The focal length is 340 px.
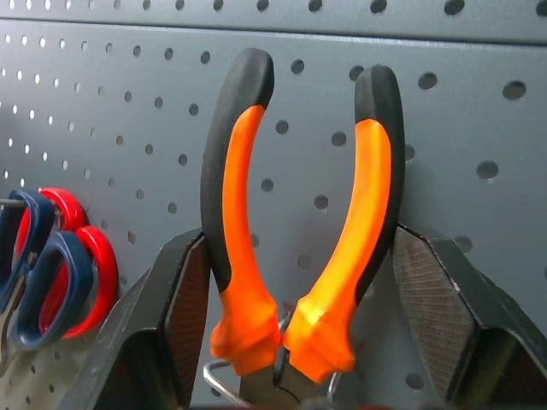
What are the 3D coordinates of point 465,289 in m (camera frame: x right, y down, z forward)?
(0.039, 0.017, 0.066)

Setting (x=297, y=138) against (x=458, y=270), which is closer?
(x=458, y=270)

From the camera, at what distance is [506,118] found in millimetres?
109

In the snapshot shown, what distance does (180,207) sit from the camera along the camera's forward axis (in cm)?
17.0

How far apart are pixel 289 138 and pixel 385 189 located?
6.4 centimetres

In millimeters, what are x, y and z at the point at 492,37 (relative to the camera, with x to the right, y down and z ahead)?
(73, -55, 109)

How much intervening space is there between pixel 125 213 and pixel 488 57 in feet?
0.600

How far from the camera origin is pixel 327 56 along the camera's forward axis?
0.134m

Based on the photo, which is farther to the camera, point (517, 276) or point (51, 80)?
point (51, 80)

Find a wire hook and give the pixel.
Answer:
(211,377)

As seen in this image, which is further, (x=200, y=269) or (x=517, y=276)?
(x=517, y=276)

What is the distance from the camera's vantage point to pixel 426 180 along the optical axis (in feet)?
0.393

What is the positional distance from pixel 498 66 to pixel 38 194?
0.243m

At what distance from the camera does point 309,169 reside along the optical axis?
0.138m

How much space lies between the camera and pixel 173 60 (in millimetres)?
173

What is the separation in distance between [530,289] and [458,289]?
0.214ft

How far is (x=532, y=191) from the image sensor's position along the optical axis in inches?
4.21

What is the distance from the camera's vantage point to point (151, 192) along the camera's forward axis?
0.180m
